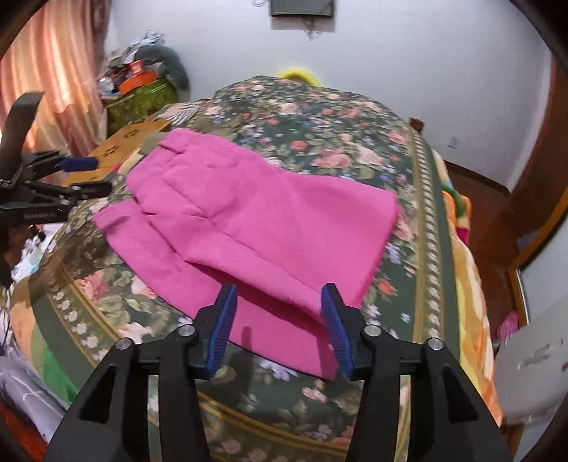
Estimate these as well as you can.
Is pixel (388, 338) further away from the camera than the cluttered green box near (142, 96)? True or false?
false
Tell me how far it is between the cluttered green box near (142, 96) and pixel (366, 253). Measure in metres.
about 1.698m
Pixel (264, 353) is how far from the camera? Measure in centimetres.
about 14.9cm
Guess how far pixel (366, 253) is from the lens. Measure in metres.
about 0.224m
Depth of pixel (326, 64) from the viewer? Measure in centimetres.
about 110.8cm
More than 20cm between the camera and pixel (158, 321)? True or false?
false
